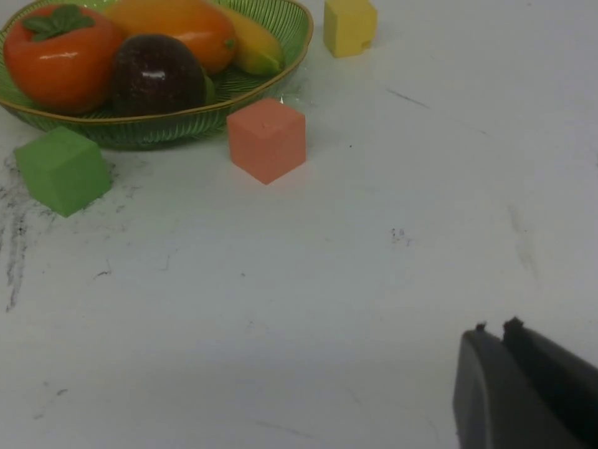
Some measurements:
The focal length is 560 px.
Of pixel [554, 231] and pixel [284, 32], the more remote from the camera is pixel [284, 32].
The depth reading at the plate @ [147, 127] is 13.8 inches.
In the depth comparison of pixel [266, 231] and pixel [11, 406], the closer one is pixel [11, 406].
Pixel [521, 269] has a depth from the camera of 11.7 inches.
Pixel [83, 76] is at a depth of 14.9 inches.
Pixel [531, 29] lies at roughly 20.1 inches from the camera.
